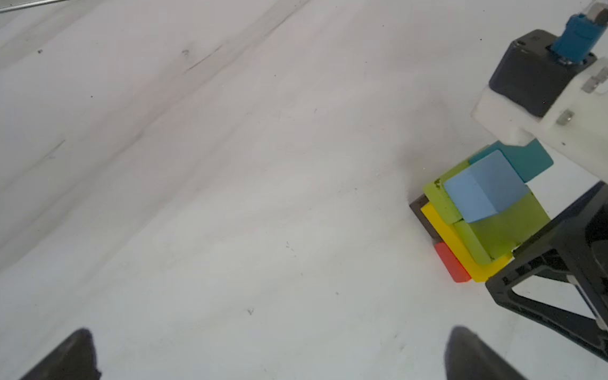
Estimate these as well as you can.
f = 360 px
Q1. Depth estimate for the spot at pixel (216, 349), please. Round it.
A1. It's about 24cm away.

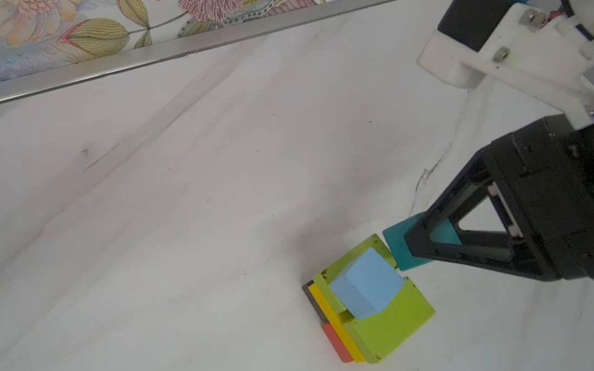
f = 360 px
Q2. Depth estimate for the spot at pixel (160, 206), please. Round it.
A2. It's about 31cm away.

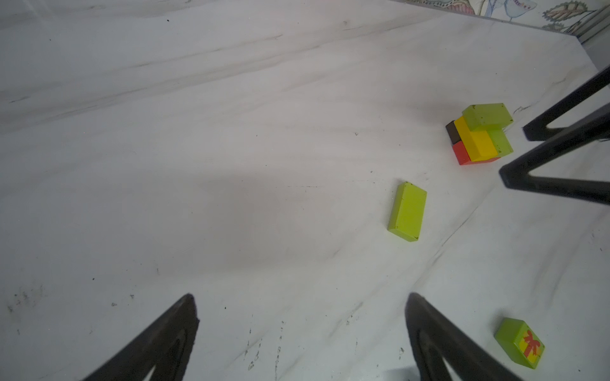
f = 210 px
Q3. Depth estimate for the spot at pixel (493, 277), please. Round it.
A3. It's about 26cm away.

